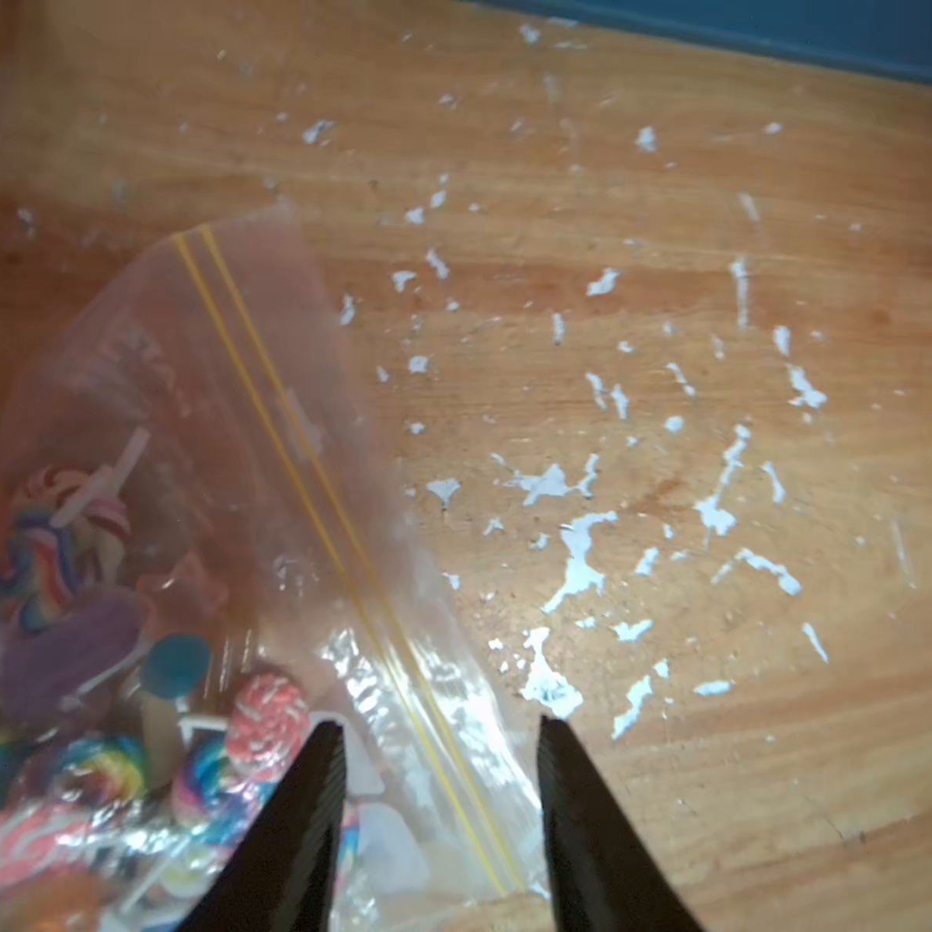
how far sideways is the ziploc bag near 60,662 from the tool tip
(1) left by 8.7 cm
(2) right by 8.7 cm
1
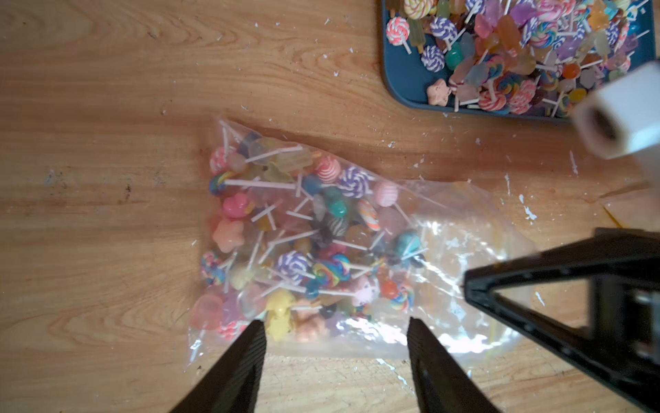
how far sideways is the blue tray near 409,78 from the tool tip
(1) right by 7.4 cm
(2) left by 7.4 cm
1
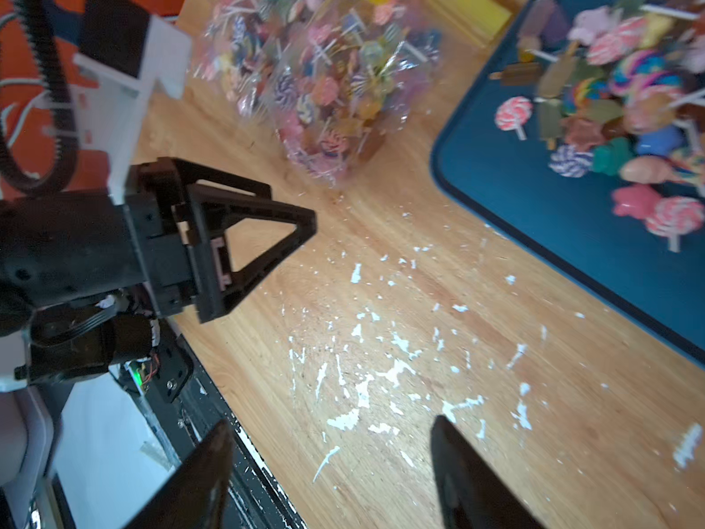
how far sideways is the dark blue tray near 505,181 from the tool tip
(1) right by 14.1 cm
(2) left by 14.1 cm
1
